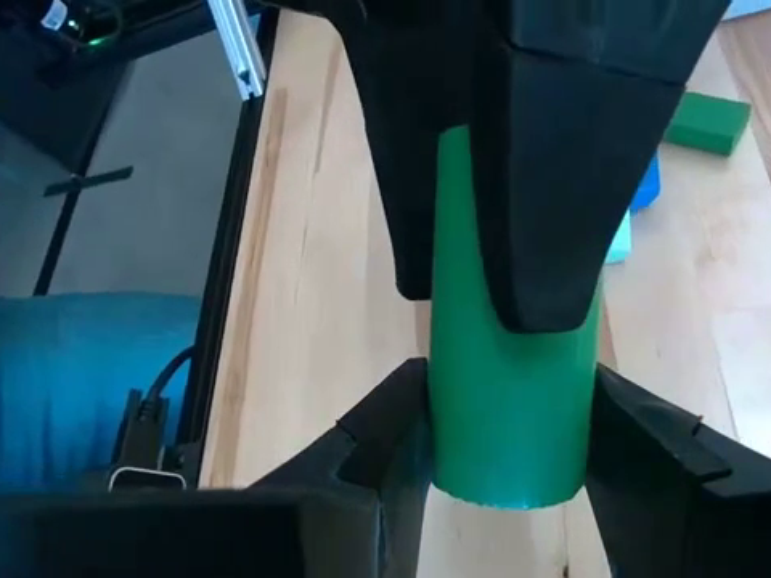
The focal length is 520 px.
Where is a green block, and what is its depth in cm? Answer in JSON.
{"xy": [710, 119], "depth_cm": 27.2}
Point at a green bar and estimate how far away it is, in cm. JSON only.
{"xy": [511, 379], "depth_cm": 8.5}
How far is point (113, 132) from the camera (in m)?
1.998
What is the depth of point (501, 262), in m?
0.075
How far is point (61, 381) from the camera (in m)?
0.675
